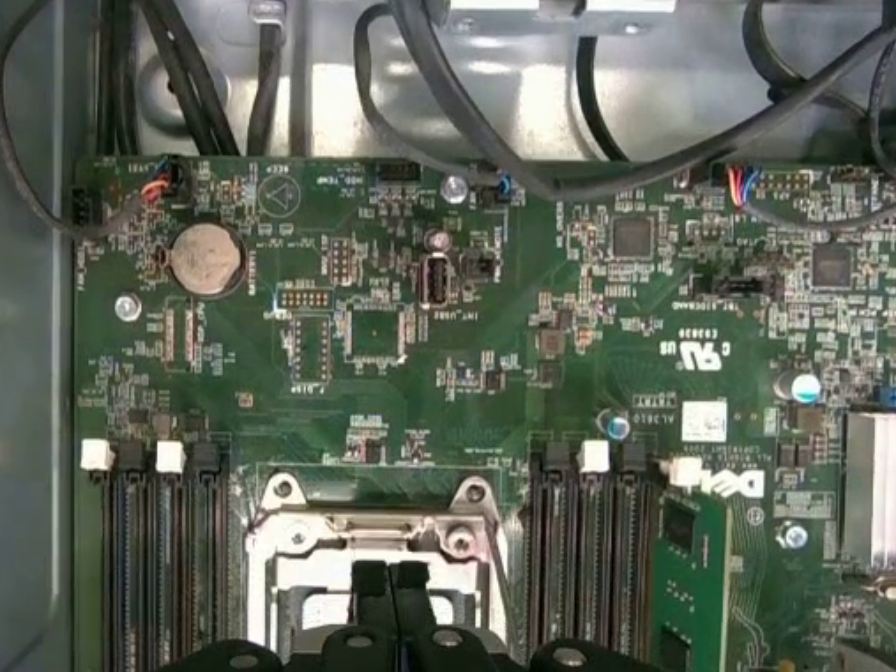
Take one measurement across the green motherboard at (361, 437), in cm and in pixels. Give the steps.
Real size ~ 22.5 cm
Opposite edges: (77, 432), (845, 448)
Size in the image = sqrt((845 - 77)**2 + (448 - 432)**2) = 768 px
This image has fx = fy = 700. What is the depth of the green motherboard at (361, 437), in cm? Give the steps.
Depth = focal length * real size / size in the image = 700 * 22.5 / 768 = 20.5 cm
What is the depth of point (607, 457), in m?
0.185
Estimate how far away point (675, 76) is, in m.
0.214
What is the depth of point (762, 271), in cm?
20.1
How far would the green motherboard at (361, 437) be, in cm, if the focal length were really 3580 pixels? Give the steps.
Depth = focal length * real size / size in the image = 3580 * 22.5 / 768 = 104.9 cm
